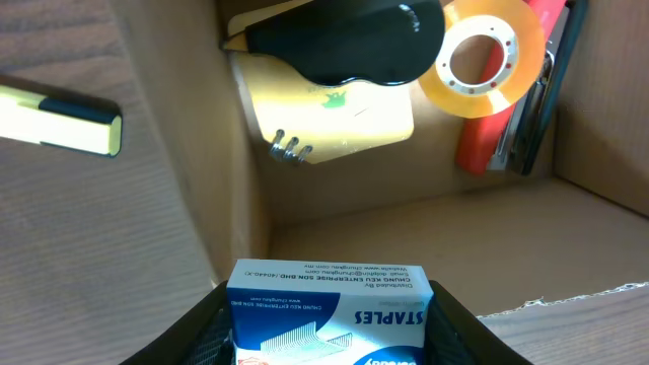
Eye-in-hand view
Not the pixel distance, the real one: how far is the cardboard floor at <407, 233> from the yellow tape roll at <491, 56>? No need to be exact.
4 inches
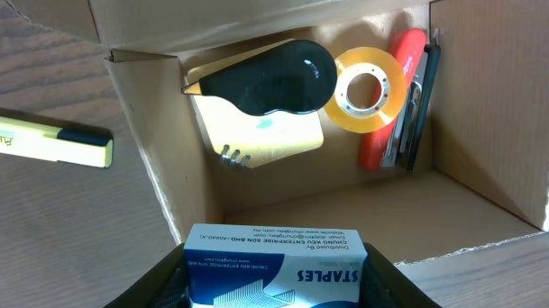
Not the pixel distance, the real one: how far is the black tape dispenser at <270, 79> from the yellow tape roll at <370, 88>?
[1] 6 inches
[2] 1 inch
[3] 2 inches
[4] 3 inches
4
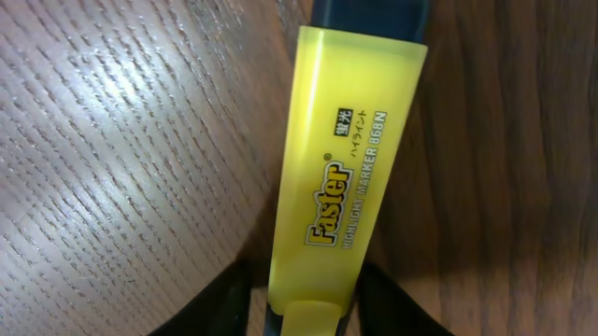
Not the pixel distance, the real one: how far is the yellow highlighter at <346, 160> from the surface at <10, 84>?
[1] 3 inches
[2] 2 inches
1
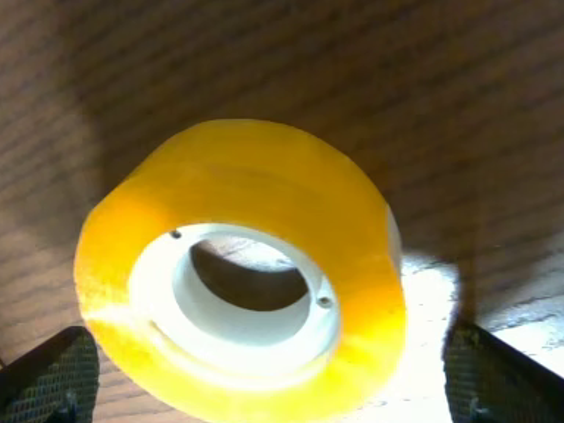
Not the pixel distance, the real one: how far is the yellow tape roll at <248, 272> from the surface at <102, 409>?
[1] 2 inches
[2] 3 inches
2
